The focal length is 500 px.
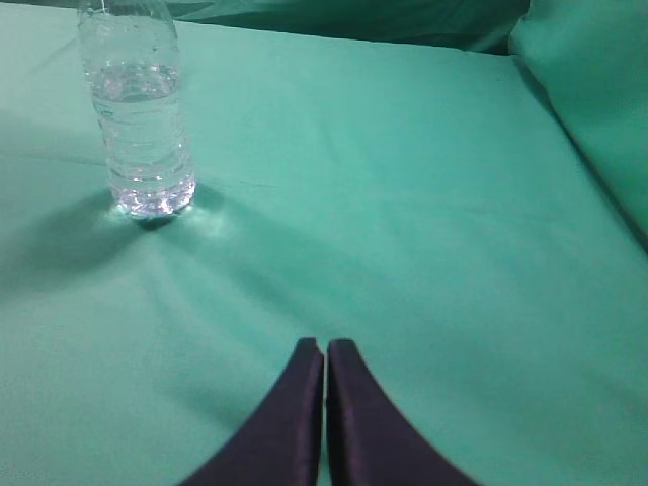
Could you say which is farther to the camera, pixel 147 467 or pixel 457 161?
pixel 457 161

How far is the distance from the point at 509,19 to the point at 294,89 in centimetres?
30.6

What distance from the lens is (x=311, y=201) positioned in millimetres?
370

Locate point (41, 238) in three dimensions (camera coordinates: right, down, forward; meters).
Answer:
(-0.184, 0.009, 0.322)

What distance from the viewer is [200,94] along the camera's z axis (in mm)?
504

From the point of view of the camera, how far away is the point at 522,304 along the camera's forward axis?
0.30 m

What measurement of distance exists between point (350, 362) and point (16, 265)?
0.912ft

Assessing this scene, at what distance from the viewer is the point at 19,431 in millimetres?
222

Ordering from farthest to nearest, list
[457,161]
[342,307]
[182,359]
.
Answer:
[457,161]
[342,307]
[182,359]

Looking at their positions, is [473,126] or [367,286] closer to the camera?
[367,286]

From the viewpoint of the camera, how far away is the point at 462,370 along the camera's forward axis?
0.26m

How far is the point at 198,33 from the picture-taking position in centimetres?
64.2

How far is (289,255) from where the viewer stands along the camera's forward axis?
12.66 inches

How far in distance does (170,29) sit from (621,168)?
1.093 feet

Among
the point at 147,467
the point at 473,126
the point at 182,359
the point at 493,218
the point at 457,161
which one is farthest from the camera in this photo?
the point at 473,126

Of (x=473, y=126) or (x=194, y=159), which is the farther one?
(x=473, y=126)

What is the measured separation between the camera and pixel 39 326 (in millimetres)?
268

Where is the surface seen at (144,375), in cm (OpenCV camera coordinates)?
(-9.0, 7.4, 24.8)

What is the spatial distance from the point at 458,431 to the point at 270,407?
17.6 centimetres

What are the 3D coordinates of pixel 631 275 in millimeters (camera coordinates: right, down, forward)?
(196, 33, 322)

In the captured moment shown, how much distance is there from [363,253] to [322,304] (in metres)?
0.05

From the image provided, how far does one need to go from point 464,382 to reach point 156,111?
0.755ft

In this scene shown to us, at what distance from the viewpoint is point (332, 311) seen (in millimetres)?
286
